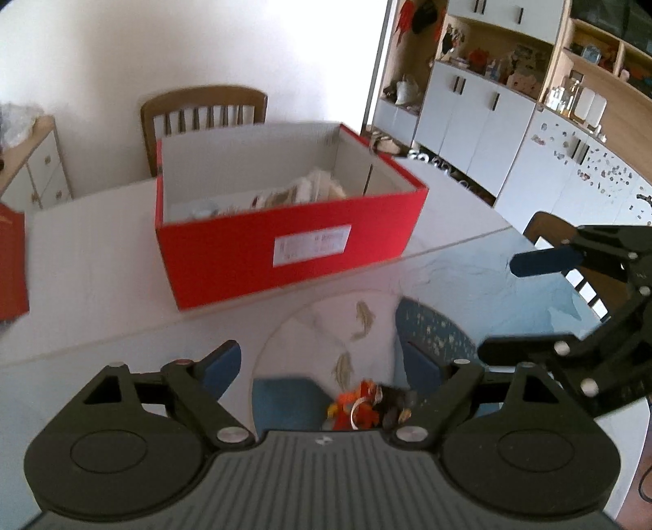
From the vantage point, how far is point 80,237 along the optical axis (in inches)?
13.05

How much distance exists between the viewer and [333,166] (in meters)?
0.49

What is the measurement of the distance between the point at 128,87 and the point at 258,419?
1077mm

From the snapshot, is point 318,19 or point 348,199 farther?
point 318,19

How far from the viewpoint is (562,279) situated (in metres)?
0.43

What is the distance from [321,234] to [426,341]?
15.4cm

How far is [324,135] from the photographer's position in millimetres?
437

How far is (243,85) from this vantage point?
0.93 metres

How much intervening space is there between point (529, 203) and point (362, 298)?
2.00 m

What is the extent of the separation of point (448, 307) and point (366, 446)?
1.047 feet

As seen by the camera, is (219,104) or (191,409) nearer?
(191,409)

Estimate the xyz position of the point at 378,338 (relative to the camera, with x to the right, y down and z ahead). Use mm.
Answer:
(56, 67, 298)

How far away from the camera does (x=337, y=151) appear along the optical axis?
46.4cm

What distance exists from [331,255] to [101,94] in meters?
1.01

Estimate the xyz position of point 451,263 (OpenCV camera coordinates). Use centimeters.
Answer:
(18.1, -1.1, 40.1)

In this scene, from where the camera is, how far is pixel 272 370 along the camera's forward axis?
0.26 m

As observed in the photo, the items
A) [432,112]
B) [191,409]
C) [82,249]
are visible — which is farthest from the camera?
[432,112]

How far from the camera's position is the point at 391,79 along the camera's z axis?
8.491 feet

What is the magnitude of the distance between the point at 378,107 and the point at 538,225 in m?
2.65

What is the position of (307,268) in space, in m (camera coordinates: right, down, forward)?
(-0.016, -0.003, 0.320)

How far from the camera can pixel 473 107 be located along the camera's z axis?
1839 millimetres

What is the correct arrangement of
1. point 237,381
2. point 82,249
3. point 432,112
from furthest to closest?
point 432,112 > point 82,249 > point 237,381

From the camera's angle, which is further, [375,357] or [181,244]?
[375,357]
